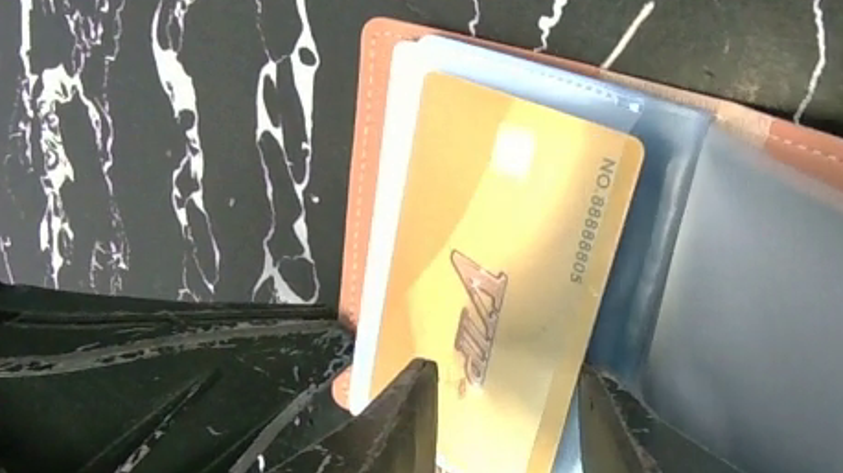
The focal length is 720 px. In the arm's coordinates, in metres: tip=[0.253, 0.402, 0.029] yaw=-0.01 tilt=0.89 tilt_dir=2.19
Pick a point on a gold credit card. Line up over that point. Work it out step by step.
Gold credit card: at (518, 184)
Going straight down, the gripper lands at: (519, 379)
Offset right in the image ≈ 0.002 m
Offset up in the image ≈ 0.041 m
Image right, in the arm's axes = (cos(yaw), sin(yaw)) = (cos(-0.01), sin(-0.01)) = (1.000, -0.010)
Image up, in the arm's axes = (-sin(yaw), cos(yaw)) = (0.010, 1.000)
Move = offset right * image right + offset up * image up = 0.002 * (1.000, -0.010) + 0.041 * (0.010, 1.000) = (0.002, 0.041) m
Target = tip + move = (0.253, 0.402) + (0.002, 0.041) = (0.255, 0.443) m
Length of the move = sqrt(0.002^2 + 0.041^2) = 0.041 m
Already lined up (within 0.02 m)? 0.041 >= 0.02, so no
